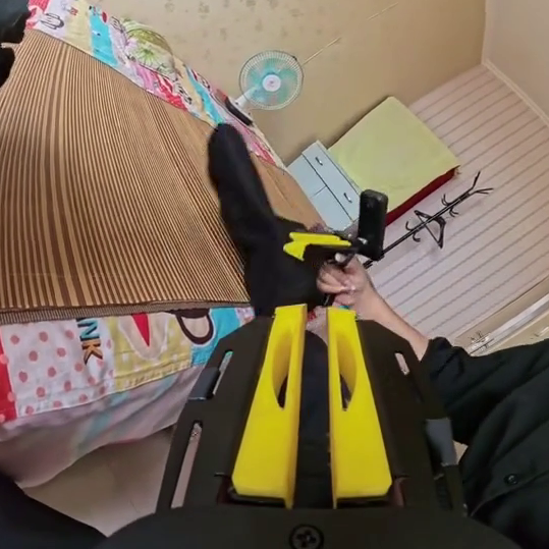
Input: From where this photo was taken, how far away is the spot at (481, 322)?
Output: 284.0 cm.
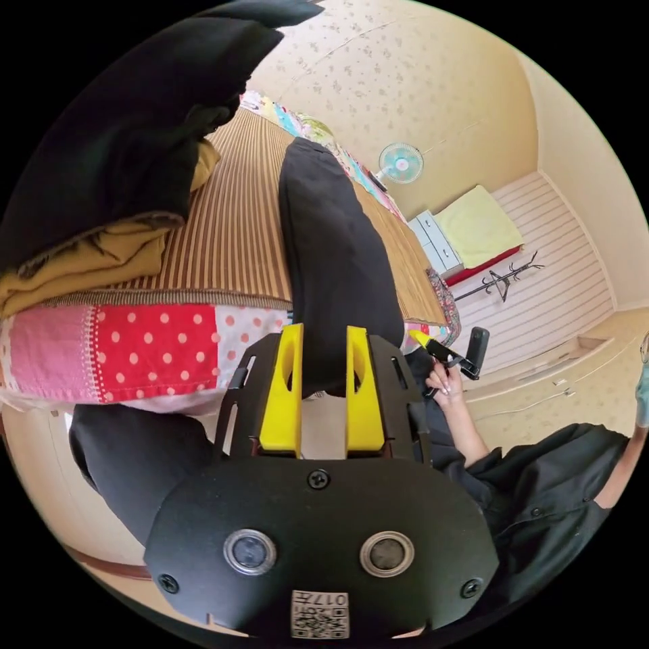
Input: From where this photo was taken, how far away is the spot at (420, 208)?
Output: 258.2 cm.
